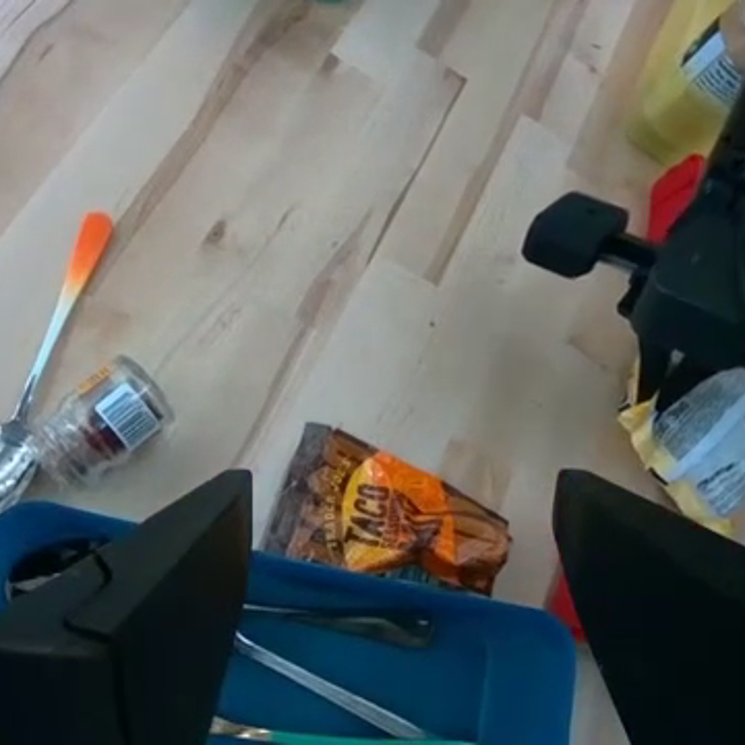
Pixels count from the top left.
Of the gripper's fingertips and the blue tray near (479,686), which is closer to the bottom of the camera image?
the blue tray near (479,686)
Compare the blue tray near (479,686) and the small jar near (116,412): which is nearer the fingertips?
small jar
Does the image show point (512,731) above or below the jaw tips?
below
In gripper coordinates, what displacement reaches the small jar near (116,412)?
left 0.114 m, down 0.061 m and forward 0.178 m
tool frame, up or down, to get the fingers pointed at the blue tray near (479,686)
down
